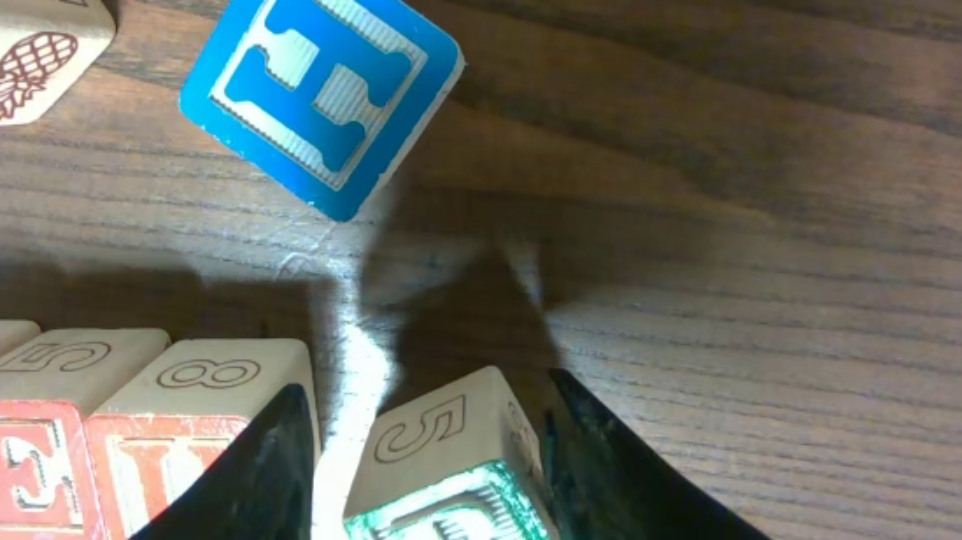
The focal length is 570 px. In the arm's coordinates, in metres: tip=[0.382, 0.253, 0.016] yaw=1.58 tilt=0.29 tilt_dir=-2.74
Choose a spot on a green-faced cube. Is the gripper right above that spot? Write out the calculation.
Green-faced cube: pixel (447, 472)
Spot straight below the gripper: (412, 430)
Error right in the picture ≈ 0.006 m
Error up in the picture ≈ -0.001 m
Picture right, in the arm's axes = (cos(yaw), sin(yaw)) = (cos(1.58), sin(1.58)) = (-0.009, 1.000)
Picture up, in the arm's axes = (-sin(yaw), cos(yaw)) = (-1.000, -0.009)
Move = error right × picture right + error up × picture up = 0.006 × (-0.009, 1.000) + (-0.001) × (-1.000, -0.009) = (0.001, 0.006) m
New position = tip + move = (0.382, 0.253) + (0.001, 0.006) = (0.383, 0.259) m
Length of the move = √(0.001² + 0.006²) = 0.006 m
Lined up (within 0.02 m)? 0.006 < 0.02, so yes
